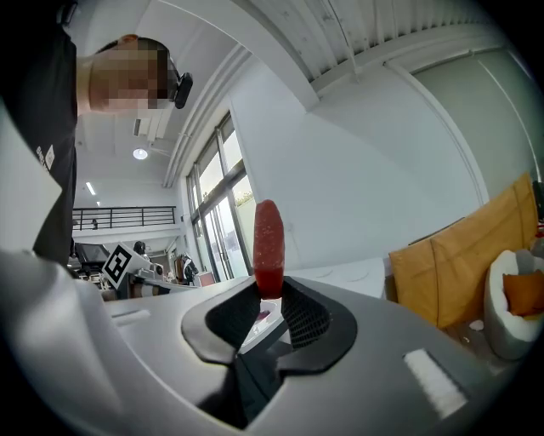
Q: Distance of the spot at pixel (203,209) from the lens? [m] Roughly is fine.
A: ~3.40 meters
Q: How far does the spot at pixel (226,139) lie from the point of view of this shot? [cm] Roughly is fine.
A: ~283 centimeters
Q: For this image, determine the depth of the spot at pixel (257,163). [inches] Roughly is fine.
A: ~68 inches
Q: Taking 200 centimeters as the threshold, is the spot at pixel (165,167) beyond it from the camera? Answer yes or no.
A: yes
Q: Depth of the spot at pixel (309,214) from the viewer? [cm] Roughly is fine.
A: ~128 centimeters
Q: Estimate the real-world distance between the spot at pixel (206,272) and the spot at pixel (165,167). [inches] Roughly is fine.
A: ~182 inches
